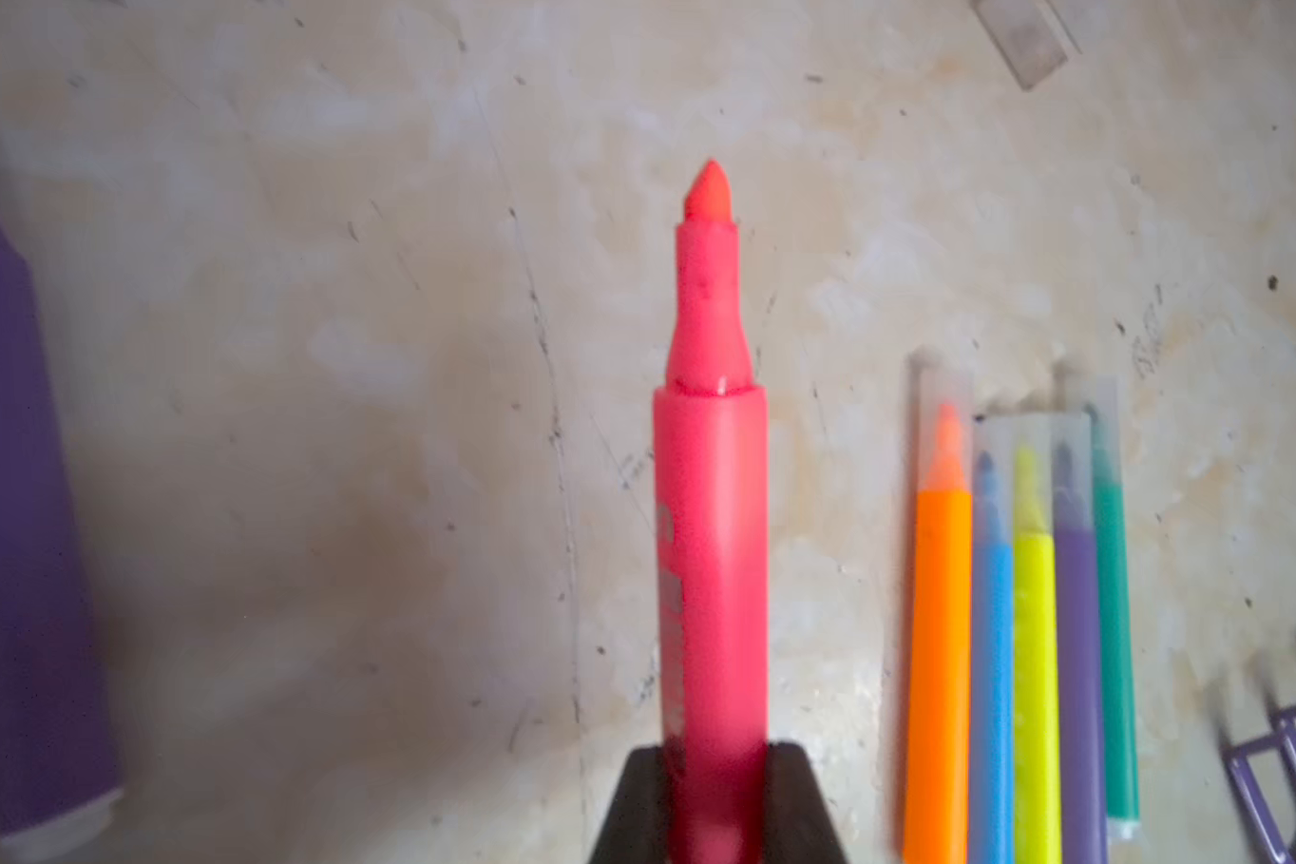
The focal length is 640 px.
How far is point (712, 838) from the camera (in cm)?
8.1
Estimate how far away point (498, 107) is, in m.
0.16
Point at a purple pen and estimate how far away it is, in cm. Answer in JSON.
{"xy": [1072, 432], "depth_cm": 20.7}
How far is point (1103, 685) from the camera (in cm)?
19.3
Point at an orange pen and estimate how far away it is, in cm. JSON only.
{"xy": [944, 389], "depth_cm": 20.2}
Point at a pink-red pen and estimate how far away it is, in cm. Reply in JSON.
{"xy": [711, 420], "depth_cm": 7.7}
